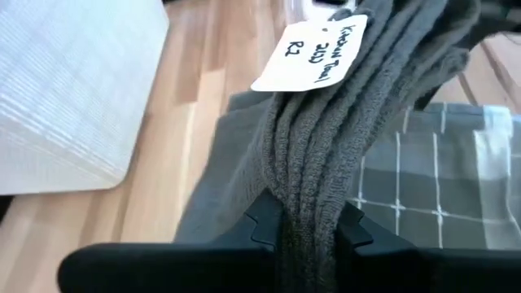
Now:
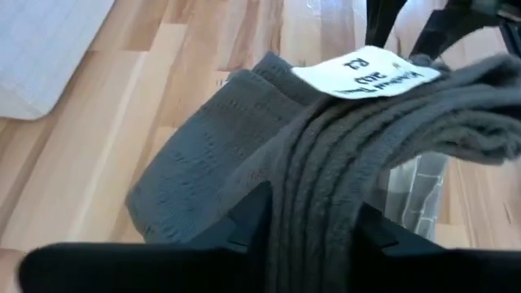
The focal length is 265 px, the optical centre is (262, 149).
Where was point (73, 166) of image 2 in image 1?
[154, 225]
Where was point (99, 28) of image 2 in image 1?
[150, 93]
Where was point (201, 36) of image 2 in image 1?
[240, 76]
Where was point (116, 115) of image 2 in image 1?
[181, 169]
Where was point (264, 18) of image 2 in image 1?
hidden
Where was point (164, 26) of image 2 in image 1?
[204, 75]
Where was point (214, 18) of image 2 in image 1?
[248, 57]
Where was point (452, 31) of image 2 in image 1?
moved
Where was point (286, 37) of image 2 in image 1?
hidden
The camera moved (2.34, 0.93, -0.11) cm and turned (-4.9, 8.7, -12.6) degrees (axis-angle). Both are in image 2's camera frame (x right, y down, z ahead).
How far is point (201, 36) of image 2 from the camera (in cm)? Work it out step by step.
In image 1: (240, 76)
Lens distortion: small
Corrected for the turn = (240, 76) rotated by (4.9, -8.7, 12.6) degrees = (218, 42)
Disparity in x = 218 - 201 = 17 px
Pixels from centre = 218 - 262 = -44 px
Depth = (focal length · move right - pixels from centre · move ahead) / disparity = (265 · 2.34 - (-44) · (-0.11)) / 17 = (620.1 - 4.84) / 17 = 615.26 / 17 = 36.2 cm
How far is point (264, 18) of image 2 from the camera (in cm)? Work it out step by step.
In image 1: hidden, so can't triangulate
Estimated depth ≈ 37.1 cm
